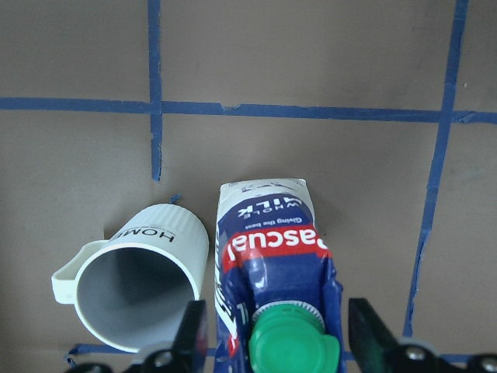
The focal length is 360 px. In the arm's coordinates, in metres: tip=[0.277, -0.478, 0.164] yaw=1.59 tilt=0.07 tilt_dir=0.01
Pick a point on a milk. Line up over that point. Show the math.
Milk: pixel (269, 224)
Going straight down, the gripper lands at: (276, 316)
Offset right in the image: about -0.002 m
Offset up in the image: about 0.038 m
Image right, in the arm's axes = (cos(yaw), sin(yaw)) = (cos(1.59), sin(1.59)) = (-0.019, 1.000)
Image up, in the arm's axes = (-sin(yaw), cos(yaw)) = (-1.000, -0.019)
Move = offset right * image right + offset up * image up = -0.002 * (-0.019, 1.000) + 0.038 * (-1.000, -0.019) = (-0.038, -0.003) m
Target = tip + move = (0.277, -0.478) + (-0.038, -0.003) = (0.239, -0.481) m
Length of the move = sqrt((-0.038)^2 + (-0.003)^2) = 0.038 m
Already lined up (within 0.02 m)? 0.038 >= 0.02, so no
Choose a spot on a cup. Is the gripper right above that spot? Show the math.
Cup: pixel (147, 272)
Going straight down, the gripper lands at: (276, 316)
Offset right in the image: about -0.108 m
Offset up in the image: about -0.049 m (measured in the arm's xy plane; from this camera angle, the point appears above the landing spot)
Image right, in the arm's axes = (cos(yaw), sin(yaw)) = (cos(1.59), sin(1.59)) = (-0.019, 1.000)
Image up, in the arm's axes = (-sin(yaw), cos(yaw)) = (-1.000, -0.019)
Move = offset right * image right + offset up * image up = -0.108 * (-0.019, 1.000) + (-0.049) * (-1.000, -0.019) = (0.051, -0.107) m
Target = tip + move = (0.277, -0.478) + (0.051, -0.107) = (0.328, -0.585) m
Length of the move = sqrt(0.051^2 + (-0.107)^2) = 0.119 m
Lined up (within 0.02 m)? 0.119 >= 0.02, so no
